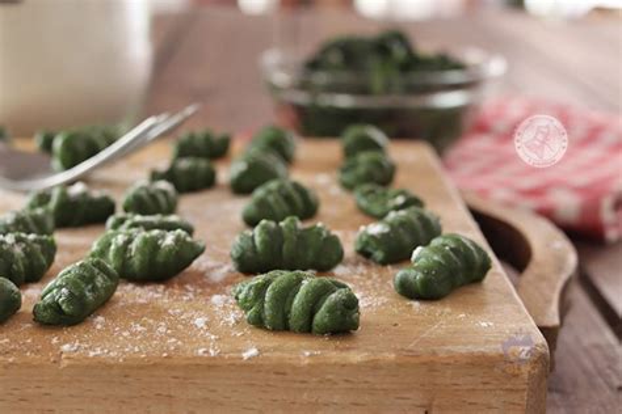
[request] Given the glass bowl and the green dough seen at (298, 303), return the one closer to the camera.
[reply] The green dough.
